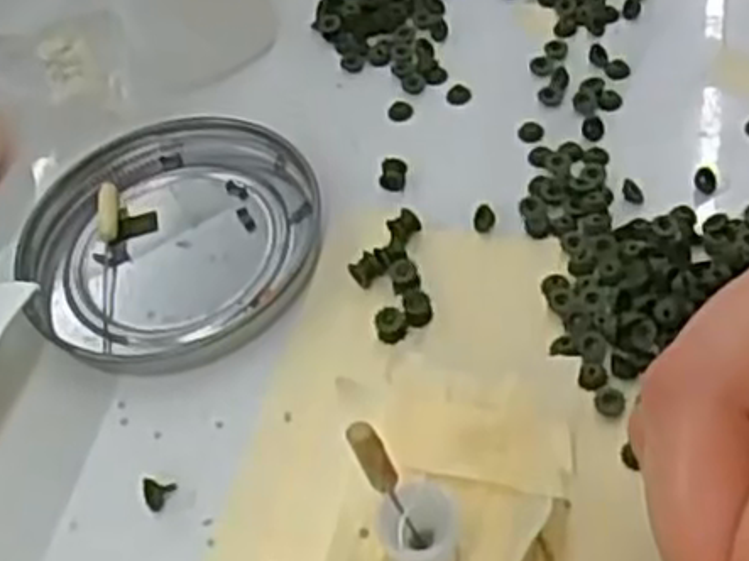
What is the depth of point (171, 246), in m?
0.308
